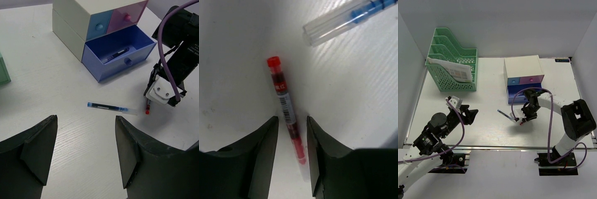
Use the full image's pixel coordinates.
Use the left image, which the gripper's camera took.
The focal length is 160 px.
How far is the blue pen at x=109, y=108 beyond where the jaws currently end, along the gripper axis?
18.6 centimeters or so.
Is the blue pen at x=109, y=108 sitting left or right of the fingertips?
Going by the photo, right.
